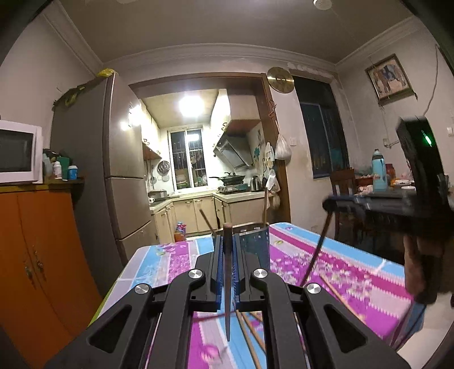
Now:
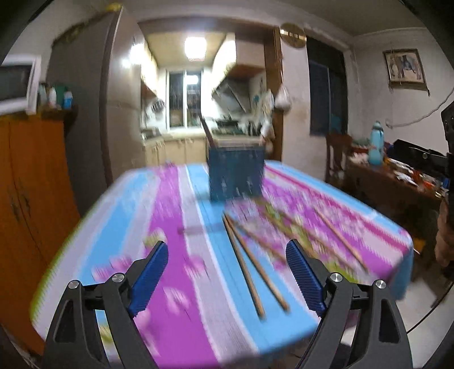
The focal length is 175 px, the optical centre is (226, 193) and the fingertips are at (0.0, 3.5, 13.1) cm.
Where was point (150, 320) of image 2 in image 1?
out of view
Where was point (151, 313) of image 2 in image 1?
out of view
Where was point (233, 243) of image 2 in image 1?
[242, 327]
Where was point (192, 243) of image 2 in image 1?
[206, 330]
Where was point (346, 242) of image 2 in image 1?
[352, 309]
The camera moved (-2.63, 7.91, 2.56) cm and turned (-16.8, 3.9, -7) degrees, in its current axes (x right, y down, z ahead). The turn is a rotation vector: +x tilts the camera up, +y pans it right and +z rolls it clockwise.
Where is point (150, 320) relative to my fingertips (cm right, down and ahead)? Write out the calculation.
In image 1: out of view, so can't triangulate
Depth ≈ 14.4 cm
Right of the camera ≈ -8.5 cm
Down from the camera ≈ 14.2 cm
From the fingertips = (right, down, depth) − fingertips = (-8.5, 14.2, 14.4) − (0.0, 3.5, 13.1) = (-8.5, 10.7, 1.3) cm
Between the fingers? no
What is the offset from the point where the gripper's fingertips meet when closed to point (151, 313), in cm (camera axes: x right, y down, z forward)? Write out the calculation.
In image 1: out of view, so can't triangulate
Depth ≈ 15.4 cm
Right of the camera ≈ -8.7 cm
Down from the camera ≈ 13.9 cm
From the fingertips = (right, down, depth) − fingertips = (-8.7, 13.9, 15.4) − (0.0, 3.5, 13.1) = (-8.7, 10.4, 2.3) cm
Between the fingers? no
